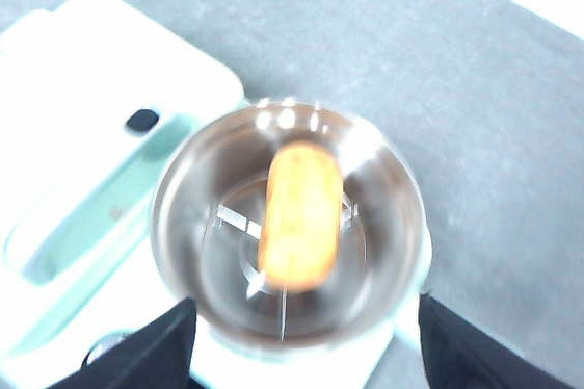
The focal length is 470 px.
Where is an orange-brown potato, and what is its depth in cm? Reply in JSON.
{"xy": [296, 255], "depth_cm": 26.2}
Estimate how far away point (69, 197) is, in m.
0.27
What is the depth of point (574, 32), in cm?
52.5
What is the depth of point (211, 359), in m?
0.31
